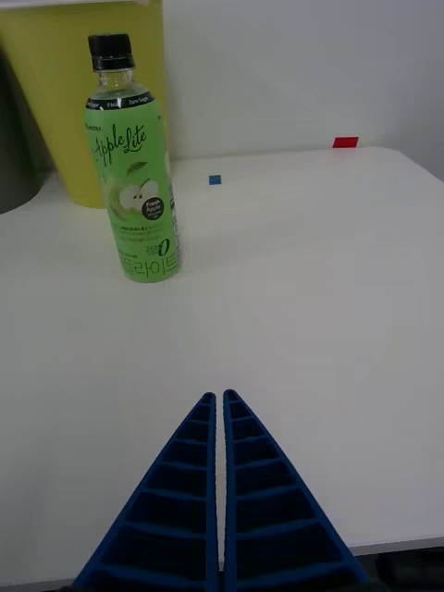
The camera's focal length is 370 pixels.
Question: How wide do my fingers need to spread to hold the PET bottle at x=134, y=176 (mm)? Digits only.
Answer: 59

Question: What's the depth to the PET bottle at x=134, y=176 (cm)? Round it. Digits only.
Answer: 30

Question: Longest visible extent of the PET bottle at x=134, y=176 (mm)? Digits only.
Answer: 202

